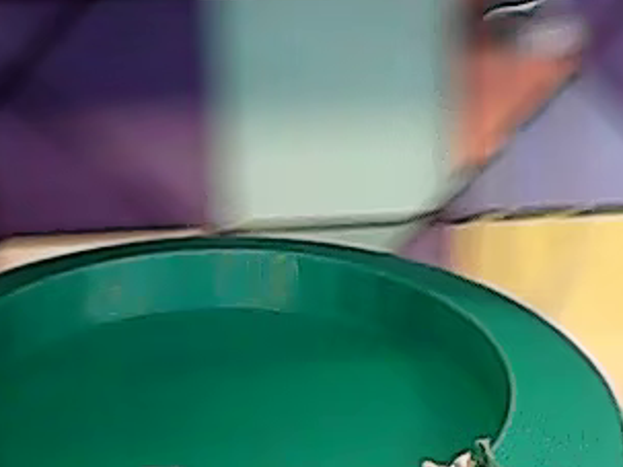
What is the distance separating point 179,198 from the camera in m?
0.332

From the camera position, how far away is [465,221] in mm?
346

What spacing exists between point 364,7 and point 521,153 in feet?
0.182

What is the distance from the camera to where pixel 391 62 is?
1.092 ft

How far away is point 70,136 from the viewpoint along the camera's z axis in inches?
12.77

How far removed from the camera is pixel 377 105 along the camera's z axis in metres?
0.335

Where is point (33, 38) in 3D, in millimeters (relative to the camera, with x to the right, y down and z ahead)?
(-65, -46, 318)

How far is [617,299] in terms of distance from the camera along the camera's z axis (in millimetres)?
359

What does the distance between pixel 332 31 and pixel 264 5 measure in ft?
0.058

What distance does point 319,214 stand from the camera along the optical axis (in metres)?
0.339

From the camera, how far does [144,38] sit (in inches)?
12.67

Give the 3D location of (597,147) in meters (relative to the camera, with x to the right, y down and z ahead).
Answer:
(0.074, -0.022, 0.347)

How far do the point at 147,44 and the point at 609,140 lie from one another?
0.397 ft

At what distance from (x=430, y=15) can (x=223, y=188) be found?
0.218 feet

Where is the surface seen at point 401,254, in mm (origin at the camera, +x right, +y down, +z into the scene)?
(23, 5, 344)

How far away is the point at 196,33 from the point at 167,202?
4.2 centimetres

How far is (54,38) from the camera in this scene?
31.9 cm

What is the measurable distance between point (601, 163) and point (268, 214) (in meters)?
0.088
